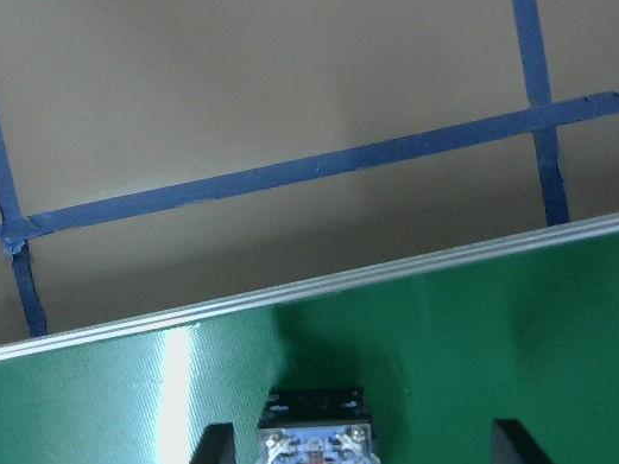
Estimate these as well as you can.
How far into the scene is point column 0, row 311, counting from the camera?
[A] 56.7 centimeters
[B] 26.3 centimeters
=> B
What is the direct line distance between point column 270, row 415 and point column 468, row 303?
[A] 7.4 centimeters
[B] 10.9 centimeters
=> A
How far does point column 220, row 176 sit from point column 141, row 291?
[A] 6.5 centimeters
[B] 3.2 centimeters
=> A
